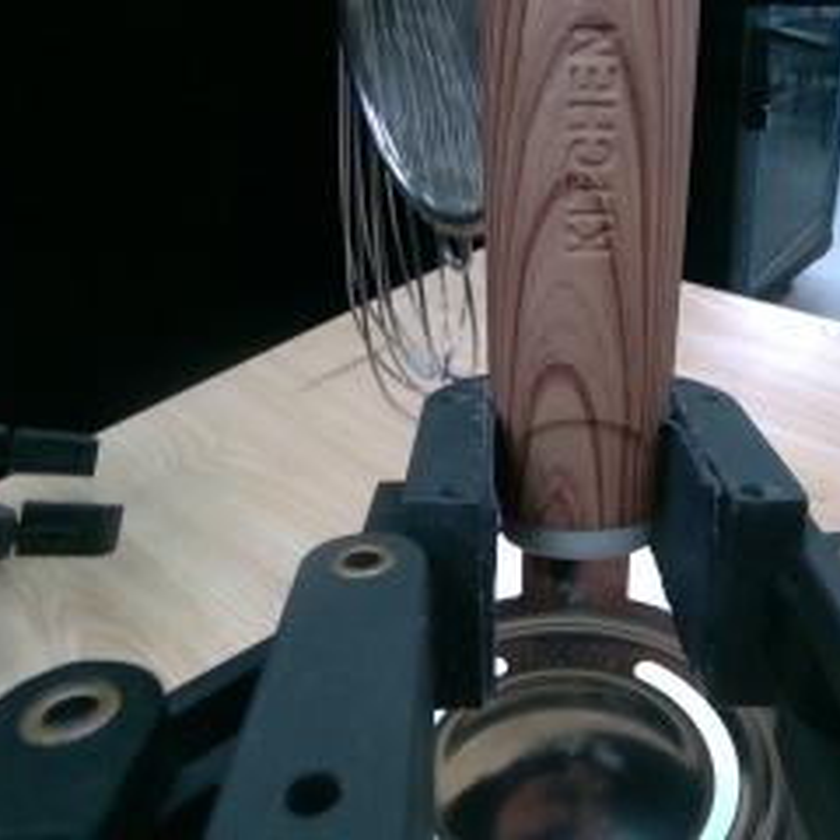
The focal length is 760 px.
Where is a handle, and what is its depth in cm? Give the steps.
Pixel: (589, 264)
Edge pixels: (488, 280), (680, 280)
Span in pixels = 680 - 488 = 192 px
Real span: about 2.4 cm
Depth = focal length * real span / span in pixels = 760 * 2.4 / 192 = 9.5 cm
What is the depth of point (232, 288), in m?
1.185
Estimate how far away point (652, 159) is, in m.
0.088
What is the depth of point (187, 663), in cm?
33.2
